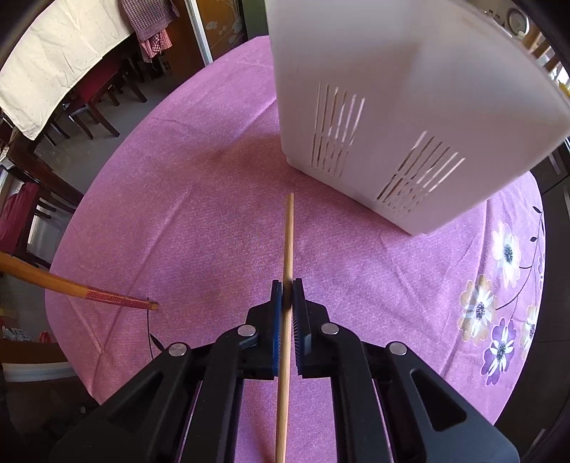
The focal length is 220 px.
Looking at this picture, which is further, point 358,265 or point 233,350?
point 358,265

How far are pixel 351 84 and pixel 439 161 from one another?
0.054m

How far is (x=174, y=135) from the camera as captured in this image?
0.658ft

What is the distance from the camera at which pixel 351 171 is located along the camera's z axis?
0.437ft

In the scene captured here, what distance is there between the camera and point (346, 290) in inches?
5.80

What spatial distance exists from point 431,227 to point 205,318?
17.3cm

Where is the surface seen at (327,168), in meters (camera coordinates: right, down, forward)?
(0.031, -0.046, 0.147)

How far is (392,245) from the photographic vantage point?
15.5 centimetres

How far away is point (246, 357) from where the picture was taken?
6.9 cm

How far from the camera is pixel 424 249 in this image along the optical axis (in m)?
0.153

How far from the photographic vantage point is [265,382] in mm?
130

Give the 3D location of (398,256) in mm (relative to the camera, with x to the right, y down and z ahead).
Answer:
(89, 17, 152)

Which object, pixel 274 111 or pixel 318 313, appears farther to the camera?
pixel 274 111

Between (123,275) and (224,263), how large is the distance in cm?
10.2

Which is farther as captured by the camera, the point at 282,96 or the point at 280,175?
the point at 280,175

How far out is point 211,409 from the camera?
0.042m

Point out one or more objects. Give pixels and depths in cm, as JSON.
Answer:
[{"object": "pink bench", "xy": [200, 199], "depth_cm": 17.4}]

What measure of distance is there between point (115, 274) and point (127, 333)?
0.056 m
